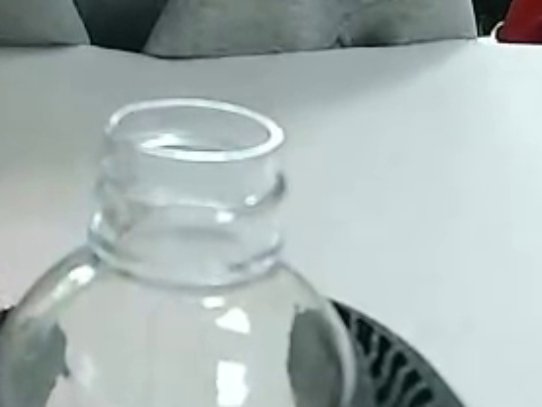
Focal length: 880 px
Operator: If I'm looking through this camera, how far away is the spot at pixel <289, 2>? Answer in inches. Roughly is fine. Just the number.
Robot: 21
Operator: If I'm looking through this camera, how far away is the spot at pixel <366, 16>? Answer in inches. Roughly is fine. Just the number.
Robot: 22
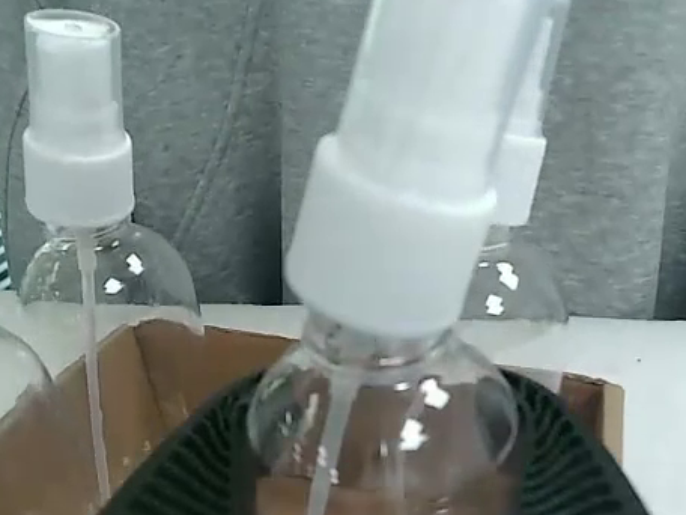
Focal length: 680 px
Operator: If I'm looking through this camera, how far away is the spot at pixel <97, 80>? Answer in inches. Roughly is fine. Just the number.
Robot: 6
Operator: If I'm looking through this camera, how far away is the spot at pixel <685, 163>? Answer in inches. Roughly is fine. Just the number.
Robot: 11
